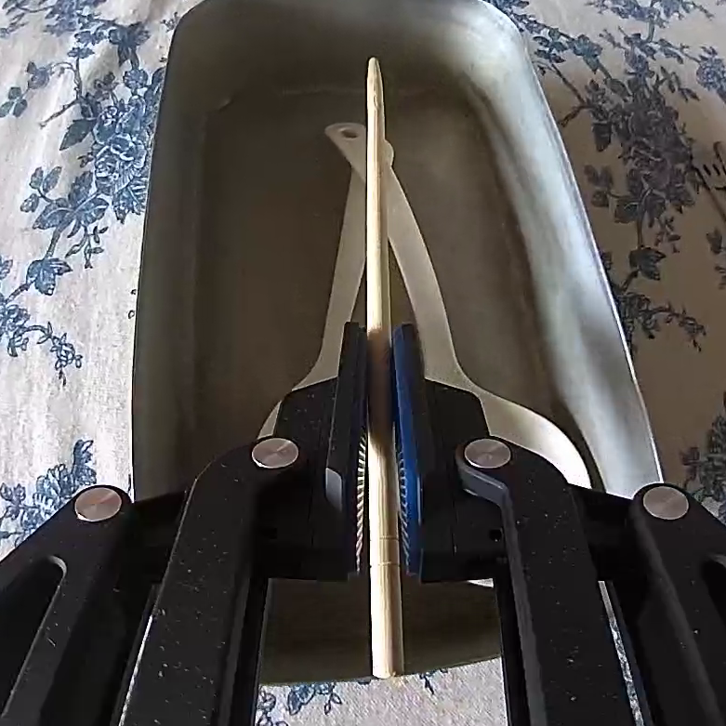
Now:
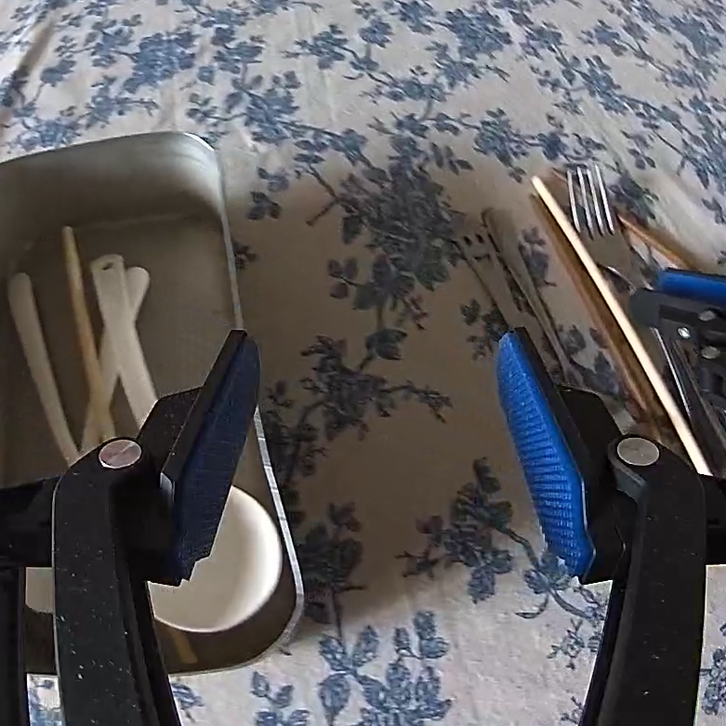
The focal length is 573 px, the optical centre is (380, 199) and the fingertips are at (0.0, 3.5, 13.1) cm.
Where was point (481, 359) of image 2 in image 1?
out of view
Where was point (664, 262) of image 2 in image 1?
out of view
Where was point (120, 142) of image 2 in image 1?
out of view
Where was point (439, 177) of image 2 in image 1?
[672, 101]
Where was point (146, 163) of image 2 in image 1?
[403, 21]
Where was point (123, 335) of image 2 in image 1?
[393, 210]
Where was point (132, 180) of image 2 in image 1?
[376, 40]
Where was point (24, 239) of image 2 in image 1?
[222, 93]
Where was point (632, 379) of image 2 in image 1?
out of view
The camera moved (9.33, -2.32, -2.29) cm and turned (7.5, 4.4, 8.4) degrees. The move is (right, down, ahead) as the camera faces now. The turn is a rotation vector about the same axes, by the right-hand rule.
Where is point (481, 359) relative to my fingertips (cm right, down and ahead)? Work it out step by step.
Same point in image 1: out of view, so can't triangulate
Estimated depth ≈ 23.8 cm
Right of the camera ≈ 4.4 cm
Down from the camera ≈ 6.9 cm
Offset = (right, down, depth) - fingertips = (4.4, 6.9, 23.8) - (0.0, 3.5, 13.1) = (4.4, 3.4, 10.7) cm
If I closed now, would that point be between the fingertips? no
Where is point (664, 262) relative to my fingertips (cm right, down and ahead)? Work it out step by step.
Same point in image 1: out of view, so can't triangulate
Estimated depth ≈ 28.0 cm
Right of the camera ≈ 15.3 cm
Down from the camera ≈ 3.4 cm
Offset = (right, down, depth) - fingertips = (15.3, 3.4, 28.0) - (0.0, 3.5, 13.1) = (15.3, -0.1, 14.9) cm
If I closed now, would that point be between the fingertips? no
